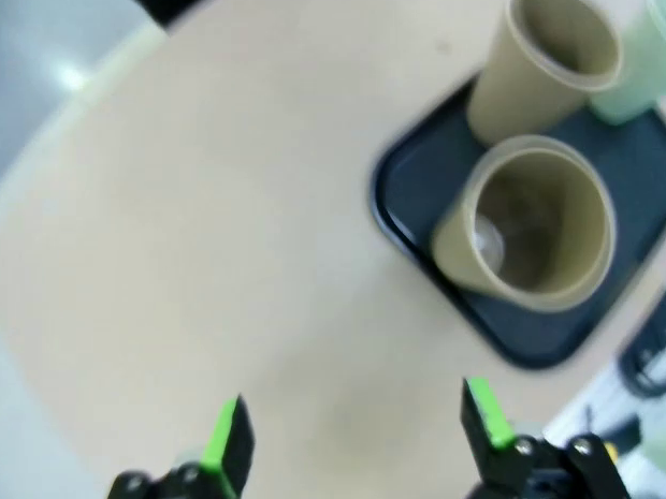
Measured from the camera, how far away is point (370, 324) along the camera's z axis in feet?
1.119

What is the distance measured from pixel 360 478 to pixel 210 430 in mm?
151

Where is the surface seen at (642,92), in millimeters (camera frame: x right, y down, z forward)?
(306, -156, 274)

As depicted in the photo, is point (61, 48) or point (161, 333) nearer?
point (161, 333)

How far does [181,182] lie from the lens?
0.340 m

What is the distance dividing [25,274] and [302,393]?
318mm

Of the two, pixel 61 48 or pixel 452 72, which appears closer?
pixel 452 72

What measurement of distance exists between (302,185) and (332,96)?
9.4cm

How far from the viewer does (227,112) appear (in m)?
0.347

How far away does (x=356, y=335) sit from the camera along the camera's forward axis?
34.0cm

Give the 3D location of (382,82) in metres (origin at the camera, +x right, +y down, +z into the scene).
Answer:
(0.049, -0.165, 0.358)

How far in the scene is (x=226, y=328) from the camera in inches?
13.14

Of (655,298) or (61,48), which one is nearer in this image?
(655,298)

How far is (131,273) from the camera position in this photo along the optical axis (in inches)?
13.04

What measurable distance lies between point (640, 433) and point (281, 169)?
756mm

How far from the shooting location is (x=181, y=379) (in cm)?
32.8

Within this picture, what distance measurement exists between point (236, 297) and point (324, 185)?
0.127 m

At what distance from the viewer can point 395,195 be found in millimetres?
348

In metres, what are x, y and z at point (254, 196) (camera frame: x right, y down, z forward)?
(-0.071, -0.047, 0.343)

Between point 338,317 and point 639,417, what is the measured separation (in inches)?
24.74

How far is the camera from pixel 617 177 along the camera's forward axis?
1.201 ft
